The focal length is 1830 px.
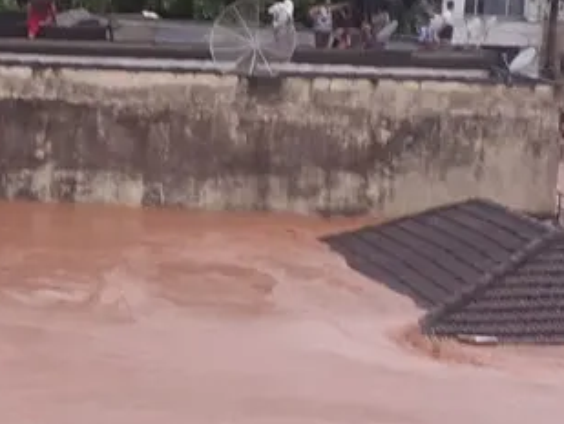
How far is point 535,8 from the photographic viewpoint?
38697mm

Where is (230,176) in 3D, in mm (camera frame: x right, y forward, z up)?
(-588, 21075, 409)

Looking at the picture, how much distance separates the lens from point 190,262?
58.8ft

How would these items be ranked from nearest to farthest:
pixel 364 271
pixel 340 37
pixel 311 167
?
pixel 364 271 → pixel 311 167 → pixel 340 37

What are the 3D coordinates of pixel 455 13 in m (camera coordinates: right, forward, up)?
(3.75, 40.41, 4.30)

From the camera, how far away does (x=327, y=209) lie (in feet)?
69.6

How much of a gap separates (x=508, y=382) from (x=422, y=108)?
8.05 m

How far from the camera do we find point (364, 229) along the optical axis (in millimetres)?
20079

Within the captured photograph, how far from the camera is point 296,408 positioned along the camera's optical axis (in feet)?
40.7

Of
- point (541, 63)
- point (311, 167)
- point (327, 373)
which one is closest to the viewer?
point (327, 373)

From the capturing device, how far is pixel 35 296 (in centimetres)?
1585

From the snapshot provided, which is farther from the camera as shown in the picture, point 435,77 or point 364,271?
point 435,77

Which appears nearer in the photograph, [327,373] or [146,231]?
[327,373]

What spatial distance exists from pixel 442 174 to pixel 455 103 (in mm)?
821

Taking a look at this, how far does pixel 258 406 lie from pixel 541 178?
9526 mm

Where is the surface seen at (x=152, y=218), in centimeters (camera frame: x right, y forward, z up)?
(-145, 2044, -7)

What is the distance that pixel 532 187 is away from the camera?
69.6 feet

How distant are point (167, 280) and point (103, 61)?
5121 mm

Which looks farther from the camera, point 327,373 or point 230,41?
point 230,41

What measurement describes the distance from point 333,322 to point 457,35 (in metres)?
22.9

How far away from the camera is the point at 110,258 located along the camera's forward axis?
1792 cm

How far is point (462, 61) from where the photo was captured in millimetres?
22787

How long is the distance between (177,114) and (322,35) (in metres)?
9.11
